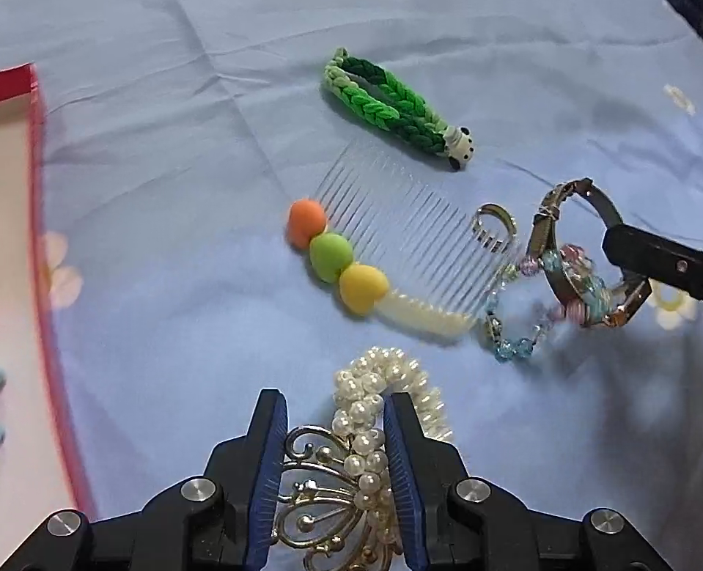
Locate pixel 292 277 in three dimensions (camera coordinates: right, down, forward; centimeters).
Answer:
(-2.3, -0.3, 17.3)

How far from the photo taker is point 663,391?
0.642 feet

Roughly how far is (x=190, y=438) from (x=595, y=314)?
0.511 ft

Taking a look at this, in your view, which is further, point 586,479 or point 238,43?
point 238,43

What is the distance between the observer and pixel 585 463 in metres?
0.17

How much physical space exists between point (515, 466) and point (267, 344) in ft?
0.35

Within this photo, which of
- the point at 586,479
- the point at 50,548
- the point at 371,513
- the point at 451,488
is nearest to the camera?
the point at 50,548

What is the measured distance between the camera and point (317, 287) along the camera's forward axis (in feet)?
0.57

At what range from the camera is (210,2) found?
228mm

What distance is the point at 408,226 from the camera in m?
0.20

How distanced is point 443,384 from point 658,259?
107mm

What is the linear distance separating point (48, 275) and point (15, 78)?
102 millimetres

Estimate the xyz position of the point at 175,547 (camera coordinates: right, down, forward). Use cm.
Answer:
(-2.8, 4.1, 5.9)

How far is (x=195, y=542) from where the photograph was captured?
0.07m

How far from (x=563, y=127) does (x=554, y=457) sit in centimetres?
21.3

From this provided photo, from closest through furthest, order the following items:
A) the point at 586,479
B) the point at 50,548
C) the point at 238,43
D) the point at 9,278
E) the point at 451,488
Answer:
the point at 50,548
the point at 451,488
the point at 9,278
the point at 586,479
the point at 238,43

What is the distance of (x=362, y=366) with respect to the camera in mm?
134

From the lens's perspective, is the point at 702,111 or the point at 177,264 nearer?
the point at 177,264

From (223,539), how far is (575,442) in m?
0.16

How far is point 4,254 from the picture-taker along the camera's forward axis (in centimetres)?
14.1

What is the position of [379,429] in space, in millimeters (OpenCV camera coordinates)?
(8, 39, 120)

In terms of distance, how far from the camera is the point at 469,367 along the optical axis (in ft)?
0.58

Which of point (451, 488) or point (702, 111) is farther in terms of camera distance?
point (702, 111)
